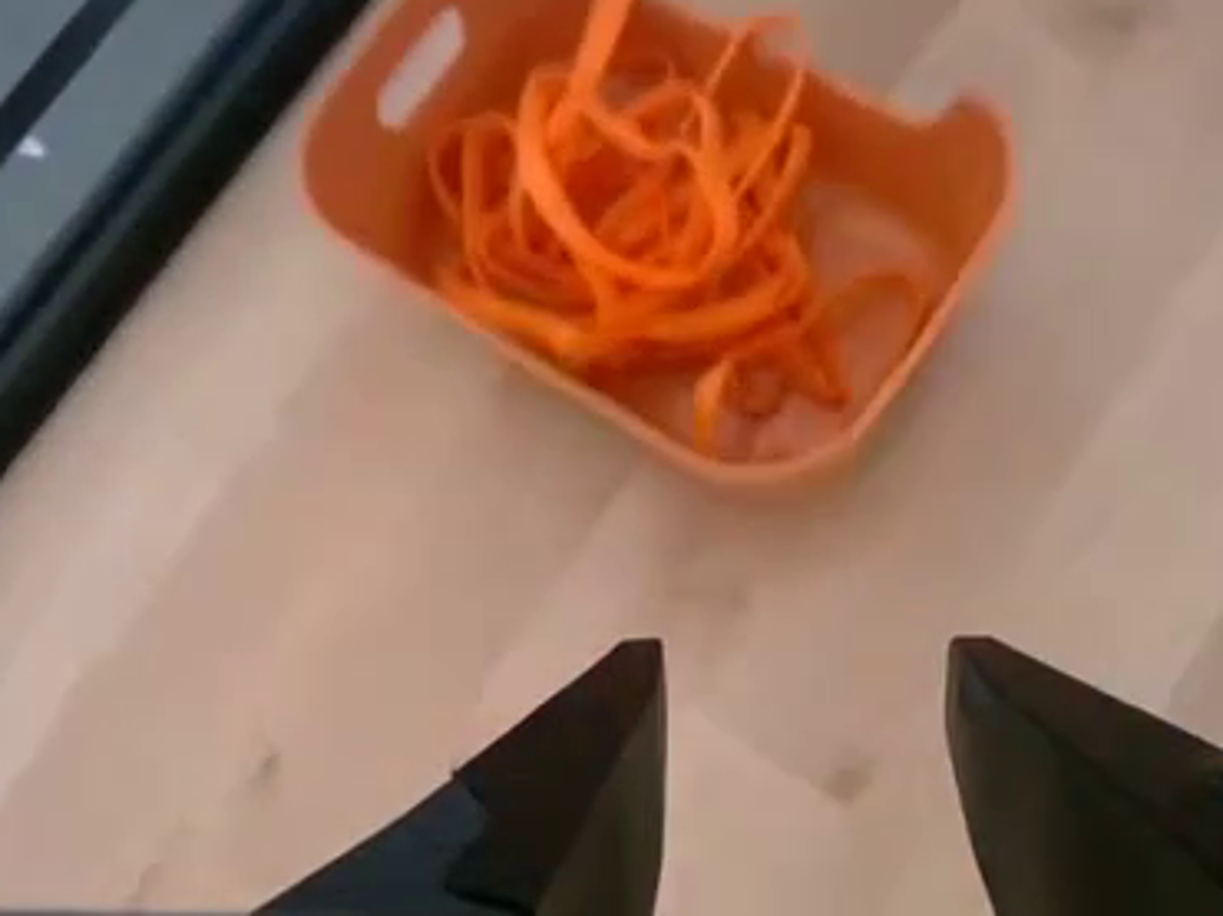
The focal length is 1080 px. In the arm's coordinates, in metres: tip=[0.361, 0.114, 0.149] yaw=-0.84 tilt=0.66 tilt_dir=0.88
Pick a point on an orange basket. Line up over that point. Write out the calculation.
Orange basket: pixel (910, 176)
Going straight down, the gripper lands at: (825, 784)
Offset right in the picture ≈ 0.026 m
Offset up in the picture ≈ 0.143 m
Picture right, in the arm's axes = (cos(yaw), sin(yaw)) = (cos(-0.84), sin(-0.84)) = (0.667, -0.745)
Picture up, in the arm's axes = (-sin(yaw), cos(yaw)) = (0.745, 0.667)
Move = offset right × picture right + offset up × picture up = 0.026 × (0.667, -0.745) + 0.143 × (0.745, 0.667) = (0.124, 0.076) m
New position = tip + move = (0.361, 0.114) + (0.124, 0.076) = (0.485, 0.190) m
Length of the move = √(0.124² + 0.076²) = 0.145 m
Lined up already (within 0.02 m)? 0.145 ≥ 0.02, so no
